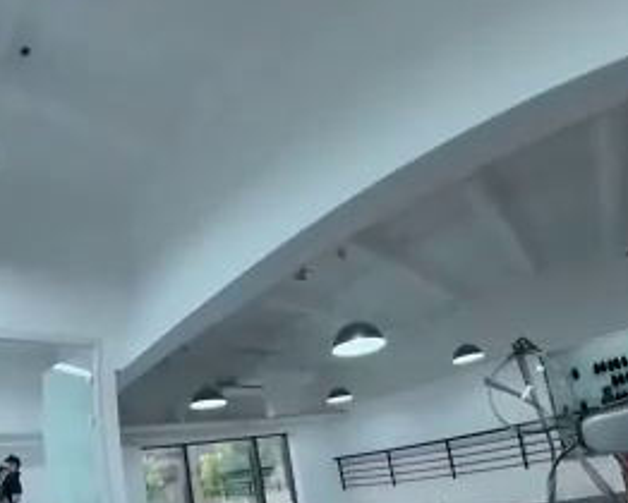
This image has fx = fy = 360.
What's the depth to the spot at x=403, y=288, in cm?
I'd estimate 573.6 cm.
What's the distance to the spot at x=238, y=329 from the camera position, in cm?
It's 569.0 cm away.
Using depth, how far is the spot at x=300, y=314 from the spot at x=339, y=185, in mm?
roughly 4484 mm
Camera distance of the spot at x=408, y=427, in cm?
Close to 667.3 cm.
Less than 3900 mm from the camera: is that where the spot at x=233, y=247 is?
Yes
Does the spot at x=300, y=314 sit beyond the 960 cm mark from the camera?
No
